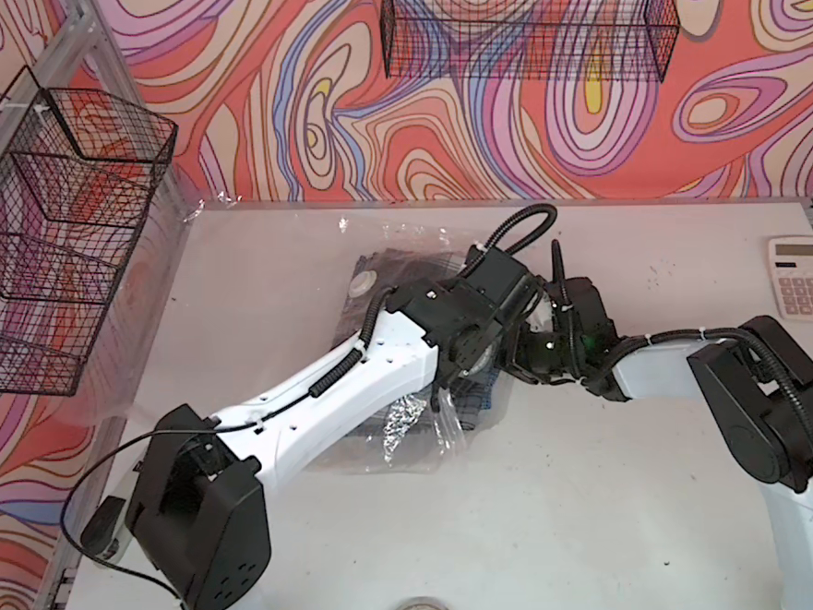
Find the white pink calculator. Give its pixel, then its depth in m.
(809, 274), 1.092 m
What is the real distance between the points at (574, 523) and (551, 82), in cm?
66.6
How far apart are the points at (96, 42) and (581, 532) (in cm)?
94.6
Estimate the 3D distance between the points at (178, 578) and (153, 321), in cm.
74.1
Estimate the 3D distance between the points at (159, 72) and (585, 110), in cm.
67.7
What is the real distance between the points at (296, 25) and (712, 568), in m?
0.937
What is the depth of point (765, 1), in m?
0.978
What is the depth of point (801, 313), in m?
1.067
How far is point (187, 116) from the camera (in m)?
1.114
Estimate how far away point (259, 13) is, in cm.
98.9
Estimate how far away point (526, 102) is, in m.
1.112
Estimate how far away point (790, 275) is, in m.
1.092
